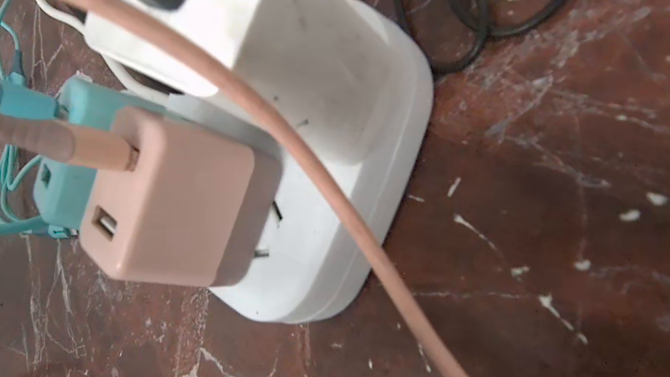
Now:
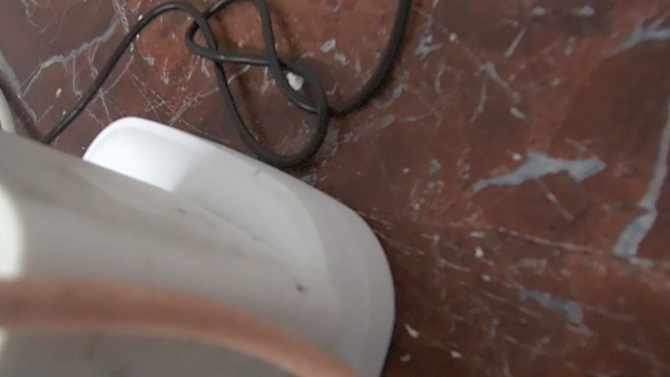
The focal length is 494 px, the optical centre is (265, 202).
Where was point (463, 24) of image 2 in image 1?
out of view
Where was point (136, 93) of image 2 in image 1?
hidden
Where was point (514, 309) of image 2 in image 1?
out of view
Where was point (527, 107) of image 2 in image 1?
out of view
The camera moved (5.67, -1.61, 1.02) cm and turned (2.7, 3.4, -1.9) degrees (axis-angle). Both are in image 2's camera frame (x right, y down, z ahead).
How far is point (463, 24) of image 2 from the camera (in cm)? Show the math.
Match in image 1: out of view, so can't triangulate
Depth ≈ 10.9 cm
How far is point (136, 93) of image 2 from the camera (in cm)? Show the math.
Match in image 1: hidden, so can't triangulate
Depth ≈ 18.7 cm
